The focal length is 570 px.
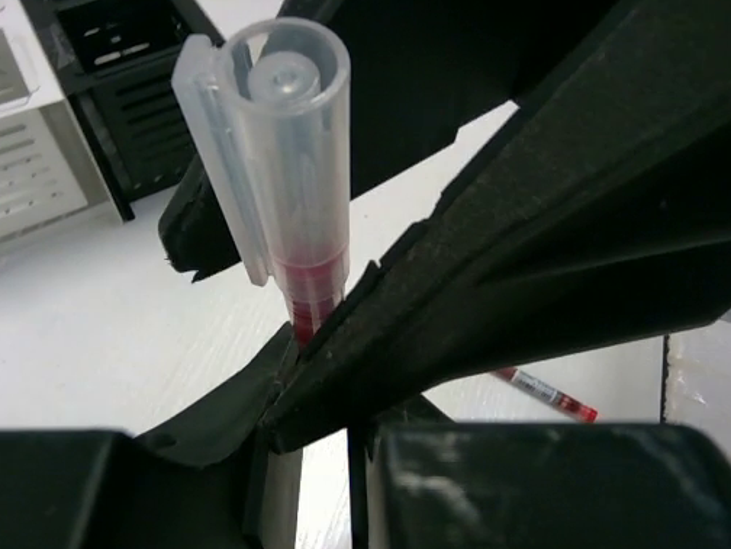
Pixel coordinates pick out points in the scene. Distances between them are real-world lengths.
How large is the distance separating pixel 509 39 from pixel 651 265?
0.05 metres

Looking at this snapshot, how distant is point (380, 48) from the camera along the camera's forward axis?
89 millimetres

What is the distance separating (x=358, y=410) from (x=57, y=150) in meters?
0.36

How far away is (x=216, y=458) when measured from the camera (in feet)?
0.21

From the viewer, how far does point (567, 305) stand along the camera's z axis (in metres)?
0.09

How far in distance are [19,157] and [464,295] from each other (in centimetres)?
38.1

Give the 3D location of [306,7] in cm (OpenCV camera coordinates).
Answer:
(-0.8, -3.8, 8.0)

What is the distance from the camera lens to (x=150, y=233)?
43.7 cm

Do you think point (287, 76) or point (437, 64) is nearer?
point (287, 76)

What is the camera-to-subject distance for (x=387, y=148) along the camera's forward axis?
0.11 meters

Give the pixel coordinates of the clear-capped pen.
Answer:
(293,135)

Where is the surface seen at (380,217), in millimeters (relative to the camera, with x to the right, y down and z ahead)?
(12, -46, 458)

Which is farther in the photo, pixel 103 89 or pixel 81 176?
pixel 81 176

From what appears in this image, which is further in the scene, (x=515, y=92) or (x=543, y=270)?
(x=515, y=92)

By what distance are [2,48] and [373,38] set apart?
0.39 metres

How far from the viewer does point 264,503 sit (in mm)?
76

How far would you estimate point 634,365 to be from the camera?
402mm

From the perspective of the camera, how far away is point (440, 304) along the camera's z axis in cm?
6.4
